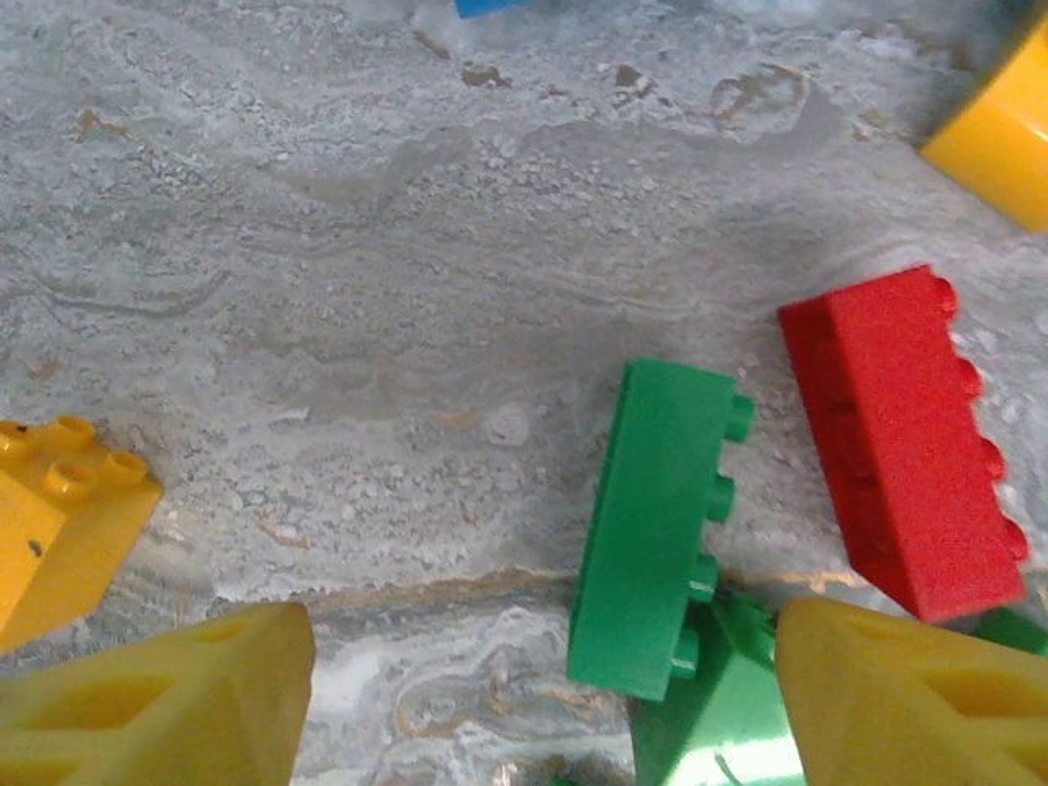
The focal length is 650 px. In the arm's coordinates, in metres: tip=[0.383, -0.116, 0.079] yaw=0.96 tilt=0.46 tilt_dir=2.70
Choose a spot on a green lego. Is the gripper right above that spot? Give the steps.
Green lego: at (645, 565)
Spot straight below the gripper: (562, 541)
Gap right in the picture ≈ 0.017 m
Gap up in the picture ≈ 0.002 m
Picture right, in the arm's axes = (cos(yaw), sin(yaw)) = (cos(0.96), sin(0.96)) = (0.574, 0.819)
Picture up, in the arm's axes = (-sin(yaw), cos(yaw)) = (-0.819, 0.574)
Move = gap right · picture right + gap up · picture up = 0.017 · (0.574, 0.819) + 0.002 · (-0.819, 0.574) = (0.008, 0.015) m
Target = tip + move = (0.383, -0.116) + (0.008, 0.015) = (0.391, -0.101) m
Distance to move = √(0.008² + 0.015²) = 0.017 m
Lined up (within 0.02 m)? 0.017 < 0.02, so yes
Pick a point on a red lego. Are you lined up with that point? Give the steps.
Red lego: at (911, 470)
Spot straight below the gripper: (562, 541)
Gap right in the picture ≈ 0.065 m
Gap up in the picture ≈ 0.020 m
Picture right, in the arm's axes = (cos(yaw), sin(yaw)) = (cos(0.96), sin(0.96)) = (0.574, 0.819)
Picture up, in the arm's axes = (-sin(yaw), cos(yaw)) = (-0.819, 0.574)
Move = gap right · picture right + gap up · picture up = 0.065 · (0.574, 0.819) + 0.020 · (-0.819, 0.574) = (0.021, 0.065) m
Target = tip + move = (0.383, -0.116) + (0.021, 0.065) = (0.404, -0.051) m
Distance to move = √(0.021² + 0.065²) = 0.068 m
Lined up (within 0.02 m)? 0.068 ≥ 0.02, so no
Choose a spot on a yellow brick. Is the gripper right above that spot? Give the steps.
Yellow brick: at (77, 500)
Spot straight below the gripper: (562, 541)
Gap right in the picture ≈ -0.102 m
Gap up in the picture ≈ 0.013 m
Picture right, in the arm's axes = (cos(yaw), sin(yaw)) = (cos(0.96), sin(0.96)) = (0.574, 0.819)
Picture up, in the arm's axes = (-sin(yaw), cos(yaw)) = (-0.819, 0.574)
Move = gap right · picture right + gap up · picture up = -0.102 · (0.574, 0.819) + 0.013 · (-0.819, 0.574) = (-0.069, -0.076) m
Target = tip + move = (0.383, -0.116) + (-0.069, -0.076) = (0.314, -0.192) m
Distance to move = √((-0.069)² + (-0.076)²) = 0.103 m
Lined up (within 0.02 m)? 0.103 ≥ 0.02, so no
